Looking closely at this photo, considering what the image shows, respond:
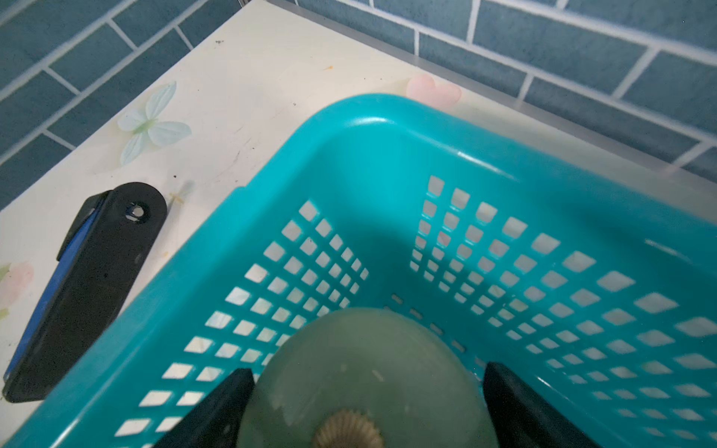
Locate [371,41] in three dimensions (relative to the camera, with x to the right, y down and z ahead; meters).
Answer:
(0.014, -0.211, 0.302)

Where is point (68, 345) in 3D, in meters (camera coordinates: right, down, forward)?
(-0.215, 0.079, 0.185)

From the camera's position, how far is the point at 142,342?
0.08 meters

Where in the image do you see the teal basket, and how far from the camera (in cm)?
(388, 112), 9.9 cm

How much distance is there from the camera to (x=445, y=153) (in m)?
0.09

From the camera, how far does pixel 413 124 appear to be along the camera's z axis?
0.10m

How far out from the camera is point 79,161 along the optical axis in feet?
0.99

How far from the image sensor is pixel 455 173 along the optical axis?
0.10 metres

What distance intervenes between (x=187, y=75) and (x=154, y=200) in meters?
0.20

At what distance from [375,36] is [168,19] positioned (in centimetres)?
27.7

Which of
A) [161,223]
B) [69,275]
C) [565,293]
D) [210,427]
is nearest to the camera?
[210,427]

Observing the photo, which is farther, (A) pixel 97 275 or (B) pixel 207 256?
(A) pixel 97 275

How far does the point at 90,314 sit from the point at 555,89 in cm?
43.3

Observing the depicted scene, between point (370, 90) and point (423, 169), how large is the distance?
20.1 centimetres

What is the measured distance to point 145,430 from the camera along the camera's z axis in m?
0.09

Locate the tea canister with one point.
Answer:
[368, 348]

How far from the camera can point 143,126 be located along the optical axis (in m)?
0.31

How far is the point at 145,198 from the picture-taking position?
22.3cm

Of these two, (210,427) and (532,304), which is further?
(532,304)
